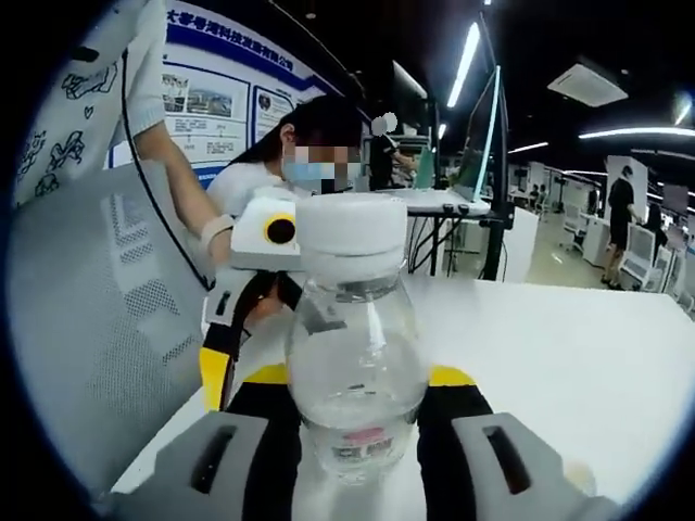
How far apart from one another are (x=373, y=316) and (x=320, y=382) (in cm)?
2.6

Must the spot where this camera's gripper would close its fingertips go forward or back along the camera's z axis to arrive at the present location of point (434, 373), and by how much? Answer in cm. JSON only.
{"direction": "back", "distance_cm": 3.5}

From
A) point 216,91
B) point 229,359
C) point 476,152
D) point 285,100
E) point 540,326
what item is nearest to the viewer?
point 229,359

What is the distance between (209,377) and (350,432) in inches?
3.77

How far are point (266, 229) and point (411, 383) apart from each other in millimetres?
145

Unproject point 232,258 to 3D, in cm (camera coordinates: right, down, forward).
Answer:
(-10.2, -0.5, 17.0)

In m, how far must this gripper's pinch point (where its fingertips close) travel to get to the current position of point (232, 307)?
0.108

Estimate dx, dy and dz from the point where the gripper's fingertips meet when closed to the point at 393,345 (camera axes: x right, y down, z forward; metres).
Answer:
(0.000, -0.031, -0.060)

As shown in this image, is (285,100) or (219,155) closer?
(219,155)

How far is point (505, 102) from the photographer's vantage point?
31.6cm

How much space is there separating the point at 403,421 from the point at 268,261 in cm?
15.4

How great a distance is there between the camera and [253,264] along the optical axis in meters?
0.177

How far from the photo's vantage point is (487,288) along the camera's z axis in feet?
1.226

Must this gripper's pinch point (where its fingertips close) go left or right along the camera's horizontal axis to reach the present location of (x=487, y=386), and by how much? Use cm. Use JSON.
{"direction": "right", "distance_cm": 11.9}

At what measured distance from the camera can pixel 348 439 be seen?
68 mm

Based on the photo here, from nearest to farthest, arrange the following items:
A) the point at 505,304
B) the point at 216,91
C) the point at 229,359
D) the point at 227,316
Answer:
1. the point at 229,359
2. the point at 227,316
3. the point at 505,304
4. the point at 216,91

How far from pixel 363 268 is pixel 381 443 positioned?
0.246 ft

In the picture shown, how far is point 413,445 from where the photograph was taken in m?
0.136

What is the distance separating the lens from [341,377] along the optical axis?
6.2 cm

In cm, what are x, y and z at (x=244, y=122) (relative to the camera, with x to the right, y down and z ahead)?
(-91.2, -116.5, 143.8)

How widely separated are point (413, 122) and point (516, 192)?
428.4cm

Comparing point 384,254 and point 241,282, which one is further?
point 241,282

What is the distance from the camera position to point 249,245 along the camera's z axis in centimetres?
16.5

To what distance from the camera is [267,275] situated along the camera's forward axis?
0.645ft

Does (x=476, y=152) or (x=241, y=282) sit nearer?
(x=241, y=282)

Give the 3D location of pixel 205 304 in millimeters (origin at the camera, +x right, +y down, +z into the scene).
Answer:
(-116, 30, 146)

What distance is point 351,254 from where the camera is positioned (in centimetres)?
6.0
